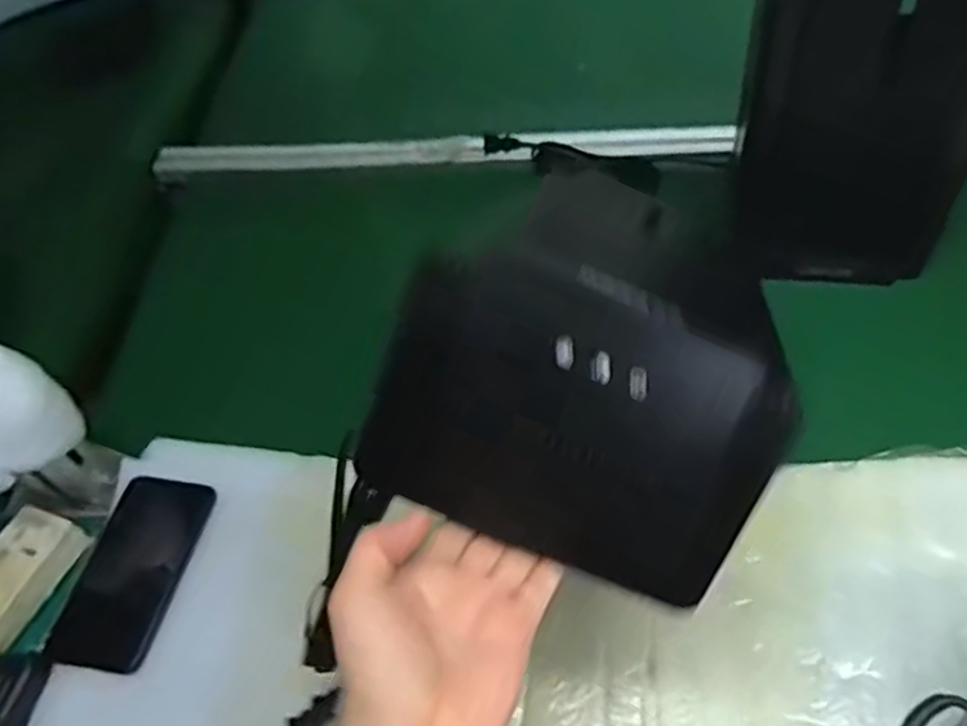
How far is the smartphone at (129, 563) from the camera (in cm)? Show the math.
Edge pixels: (179, 481), (85, 667)
True span parallel to the image plane ≈ 16.6 cm
Apparent span = √((179 - 85)² + (667 - 481)²) = 208 px
Focal length ≈ 790 px
Distance from the camera = focal length · true span / apparent span = 790 · 16.6 / 208 = 63.0 cm
